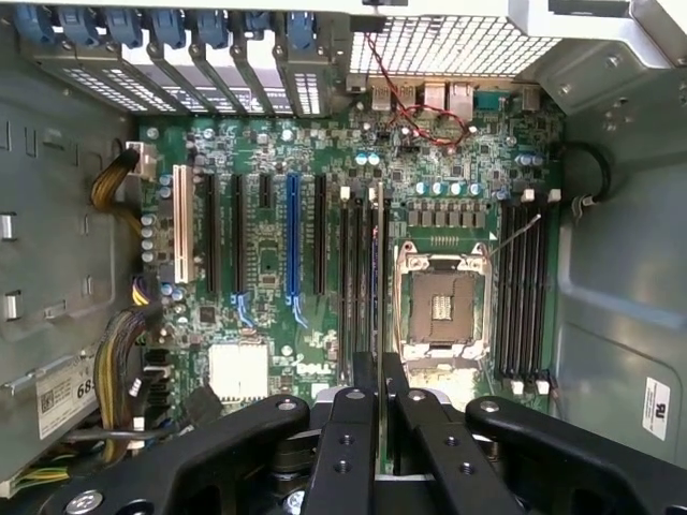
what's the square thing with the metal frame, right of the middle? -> a cpu socket
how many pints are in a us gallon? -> 8 pints
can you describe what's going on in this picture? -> it's a view down into an open desktop computer, with a green circuit board full of slots and connectors between grey metal walls. bundles of cables run along the left side, and a black gripper reaches in from the bottom.
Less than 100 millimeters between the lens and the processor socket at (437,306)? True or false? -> False
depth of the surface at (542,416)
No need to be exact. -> 103 millimeters
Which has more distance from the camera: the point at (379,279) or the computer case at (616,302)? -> The point at (379,279)
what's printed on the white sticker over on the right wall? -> it has a black barcode-like pattern and some dark lettering on it.
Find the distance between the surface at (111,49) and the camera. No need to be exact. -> 202 millimeters
